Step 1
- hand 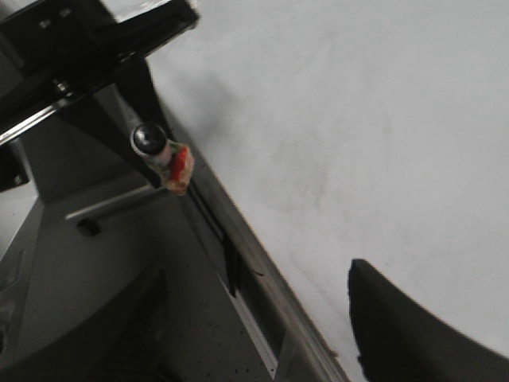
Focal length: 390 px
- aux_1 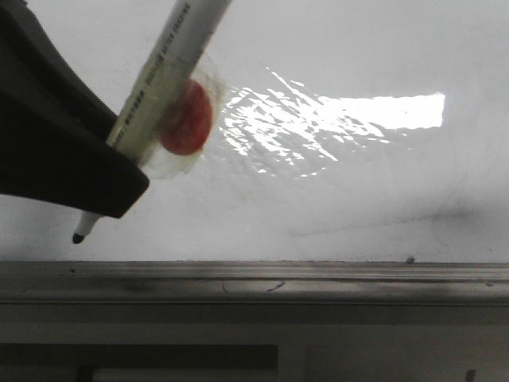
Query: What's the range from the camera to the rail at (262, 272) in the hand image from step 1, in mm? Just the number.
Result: 294
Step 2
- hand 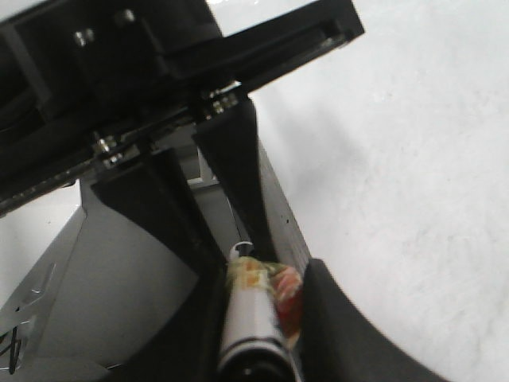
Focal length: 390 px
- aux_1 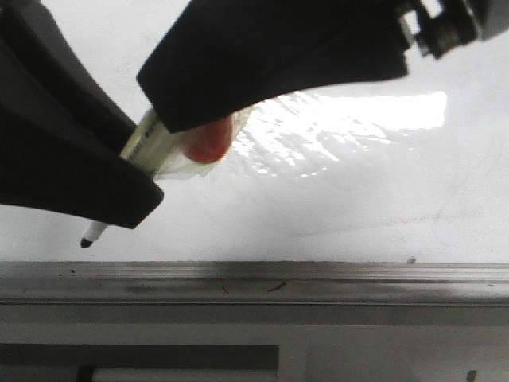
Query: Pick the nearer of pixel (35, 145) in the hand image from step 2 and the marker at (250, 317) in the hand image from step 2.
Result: marker at (250, 317) in the hand image from step 2
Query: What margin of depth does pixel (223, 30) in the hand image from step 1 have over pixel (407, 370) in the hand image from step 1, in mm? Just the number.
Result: 299
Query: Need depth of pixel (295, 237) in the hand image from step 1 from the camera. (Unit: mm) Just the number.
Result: 284
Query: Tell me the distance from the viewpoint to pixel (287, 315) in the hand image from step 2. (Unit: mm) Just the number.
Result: 85
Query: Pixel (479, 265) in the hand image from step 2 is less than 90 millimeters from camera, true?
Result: no
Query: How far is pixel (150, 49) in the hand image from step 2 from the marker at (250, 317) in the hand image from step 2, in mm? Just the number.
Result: 77
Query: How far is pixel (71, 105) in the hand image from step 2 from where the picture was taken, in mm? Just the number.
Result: 113
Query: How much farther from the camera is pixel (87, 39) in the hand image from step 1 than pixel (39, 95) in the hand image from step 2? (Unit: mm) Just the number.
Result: 100
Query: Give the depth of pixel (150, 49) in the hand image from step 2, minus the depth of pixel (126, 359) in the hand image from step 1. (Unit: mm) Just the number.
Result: 30
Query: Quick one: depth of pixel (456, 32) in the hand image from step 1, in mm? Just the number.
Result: 295
